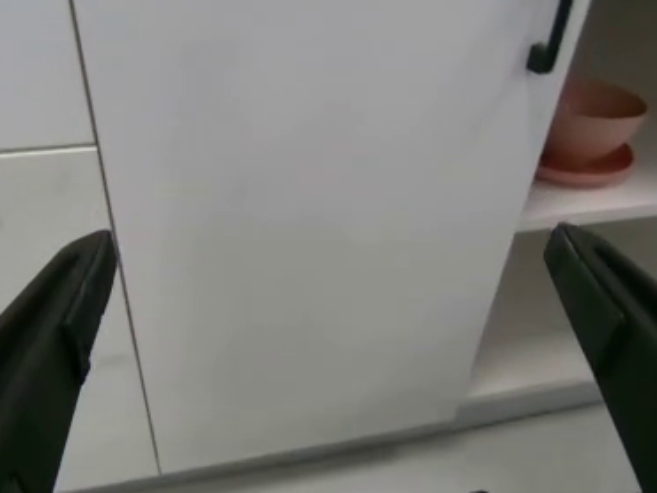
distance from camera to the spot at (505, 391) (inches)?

~31.8 inches

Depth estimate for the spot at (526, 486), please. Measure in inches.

~32.3 inches

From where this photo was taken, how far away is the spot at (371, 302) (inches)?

~23.5 inches

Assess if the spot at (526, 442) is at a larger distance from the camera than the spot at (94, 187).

yes

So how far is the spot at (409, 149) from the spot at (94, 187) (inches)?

~10.2 inches

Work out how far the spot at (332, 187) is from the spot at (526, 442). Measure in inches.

~23.1 inches

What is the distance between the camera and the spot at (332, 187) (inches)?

~19.9 inches

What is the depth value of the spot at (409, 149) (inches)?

~20.0 inches

